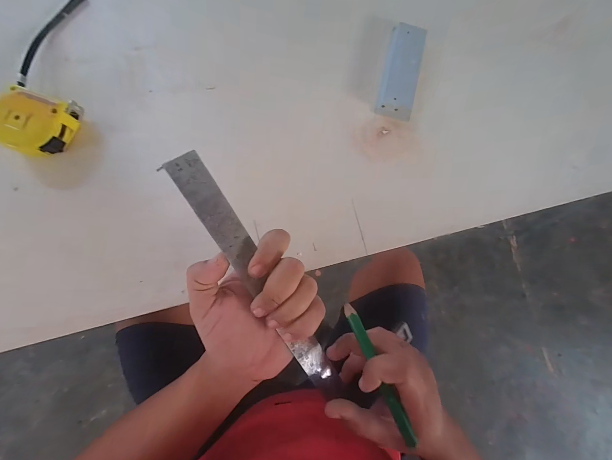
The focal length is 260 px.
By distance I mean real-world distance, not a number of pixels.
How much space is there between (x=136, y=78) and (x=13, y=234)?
21.9 centimetres

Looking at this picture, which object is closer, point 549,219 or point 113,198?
point 113,198

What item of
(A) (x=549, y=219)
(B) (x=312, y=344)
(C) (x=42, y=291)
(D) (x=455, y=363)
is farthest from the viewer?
(A) (x=549, y=219)

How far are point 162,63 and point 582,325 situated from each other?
1437 millimetres

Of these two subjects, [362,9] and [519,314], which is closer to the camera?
[362,9]

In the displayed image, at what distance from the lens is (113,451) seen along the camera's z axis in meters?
0.235

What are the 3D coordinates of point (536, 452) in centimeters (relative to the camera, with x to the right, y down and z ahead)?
(76.1, 73.3, 84.7)

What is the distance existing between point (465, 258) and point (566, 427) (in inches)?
25.40

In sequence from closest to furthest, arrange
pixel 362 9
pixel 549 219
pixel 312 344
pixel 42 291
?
pixel 312 344 → pixel 42 291 → pixel 362 9 → pixel 549 219

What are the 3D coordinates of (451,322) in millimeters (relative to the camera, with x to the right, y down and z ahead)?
(502, 319, 885)

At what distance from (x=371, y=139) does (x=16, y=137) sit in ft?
1.257

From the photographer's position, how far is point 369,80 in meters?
0.327

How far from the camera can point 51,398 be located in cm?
77.2

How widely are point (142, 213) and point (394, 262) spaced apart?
43.2 cm

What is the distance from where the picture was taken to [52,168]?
285mm

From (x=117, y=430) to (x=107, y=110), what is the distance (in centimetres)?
34.1

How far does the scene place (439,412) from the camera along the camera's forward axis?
0.250 metres

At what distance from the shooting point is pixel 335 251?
302 millimetres

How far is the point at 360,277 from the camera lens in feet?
1.829

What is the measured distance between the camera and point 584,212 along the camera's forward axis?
0.964m

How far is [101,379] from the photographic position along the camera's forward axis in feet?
2.565

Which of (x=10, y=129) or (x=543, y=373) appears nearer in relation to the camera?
(x=10, y=129)

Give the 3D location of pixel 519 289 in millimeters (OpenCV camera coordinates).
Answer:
(765, 212, 921)
